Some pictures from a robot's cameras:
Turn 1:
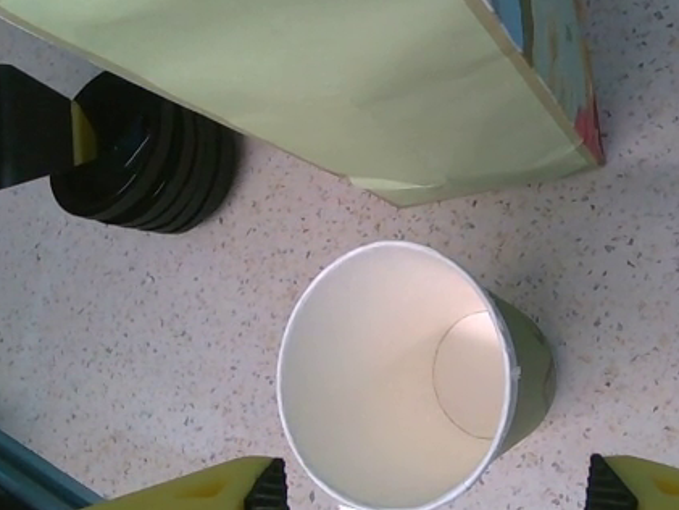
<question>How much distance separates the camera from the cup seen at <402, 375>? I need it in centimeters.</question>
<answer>approx. 28.9 cm</answer>
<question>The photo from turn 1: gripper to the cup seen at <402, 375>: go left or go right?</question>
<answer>left</answer>
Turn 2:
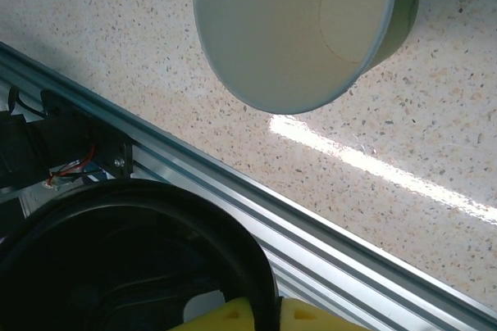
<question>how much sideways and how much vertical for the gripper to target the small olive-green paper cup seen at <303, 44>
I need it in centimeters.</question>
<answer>right by 2.3 cm, up by 6.8 cm</answer>
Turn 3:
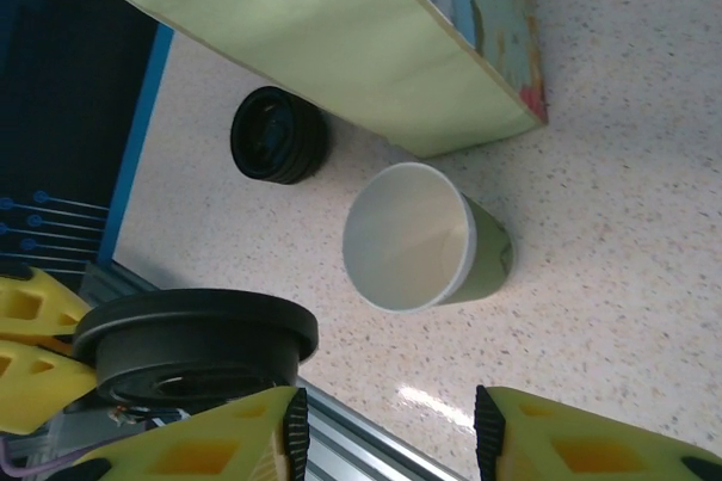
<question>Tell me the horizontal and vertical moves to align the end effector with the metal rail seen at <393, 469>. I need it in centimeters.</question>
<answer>right by 0.6 cm, down by 26.2 cm</answer>
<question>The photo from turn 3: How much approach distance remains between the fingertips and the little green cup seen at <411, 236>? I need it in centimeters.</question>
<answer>approx. 23.8 cm</answer>
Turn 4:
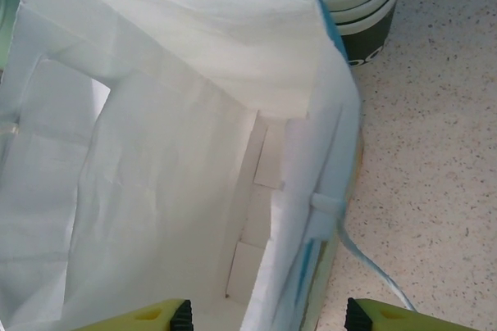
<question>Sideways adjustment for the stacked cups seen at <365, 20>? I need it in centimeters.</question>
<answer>right by 7.4 cm</answer>
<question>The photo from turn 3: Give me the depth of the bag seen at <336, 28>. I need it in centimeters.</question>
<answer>approx. 22.4 cm</answer>
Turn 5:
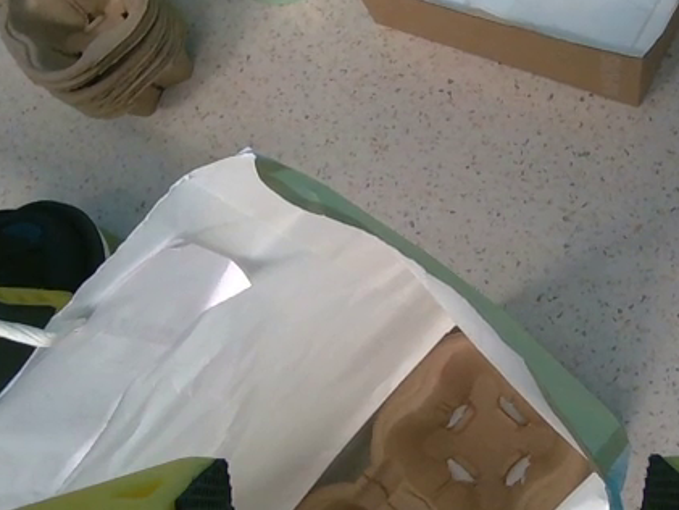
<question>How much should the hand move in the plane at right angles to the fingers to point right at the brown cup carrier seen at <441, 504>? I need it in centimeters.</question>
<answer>right by 0.6 cm, down by 21.7 cm</answer>
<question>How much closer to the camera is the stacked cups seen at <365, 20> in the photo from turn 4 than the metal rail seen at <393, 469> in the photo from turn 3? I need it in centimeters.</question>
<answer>13.4 cm</answer>
